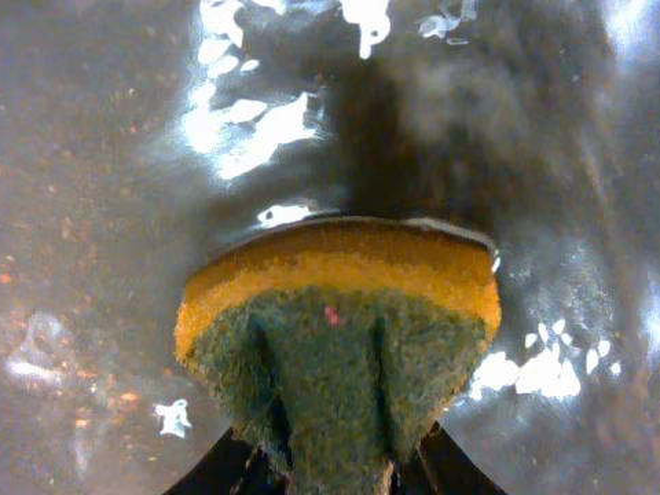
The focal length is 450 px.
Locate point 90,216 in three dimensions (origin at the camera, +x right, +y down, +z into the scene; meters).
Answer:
(-0.046, -0.006, 0.086)

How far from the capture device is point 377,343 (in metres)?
0.065

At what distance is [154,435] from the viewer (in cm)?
10.3

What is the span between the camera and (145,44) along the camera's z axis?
0.247 feet

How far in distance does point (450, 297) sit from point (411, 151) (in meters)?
0.027

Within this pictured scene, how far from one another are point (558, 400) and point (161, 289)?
0.085 metres

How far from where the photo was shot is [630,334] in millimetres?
86

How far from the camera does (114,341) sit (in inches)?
3.75

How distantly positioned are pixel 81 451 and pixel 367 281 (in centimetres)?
8.8

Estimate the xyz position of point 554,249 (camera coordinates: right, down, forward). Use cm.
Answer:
(4.2, 0.0, 8.2)

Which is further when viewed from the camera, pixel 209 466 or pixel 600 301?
pixel 600 301

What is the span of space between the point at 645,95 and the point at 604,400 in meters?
0.061

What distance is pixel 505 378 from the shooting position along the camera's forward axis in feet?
0.300

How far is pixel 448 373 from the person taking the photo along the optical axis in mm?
66

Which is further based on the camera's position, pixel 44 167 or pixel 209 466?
pixel 44 167

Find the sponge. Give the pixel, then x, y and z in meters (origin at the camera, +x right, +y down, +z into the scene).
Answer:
(340, 343), at (0.002, 0.014, 0.065)

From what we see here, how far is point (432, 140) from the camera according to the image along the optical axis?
7.7 cm
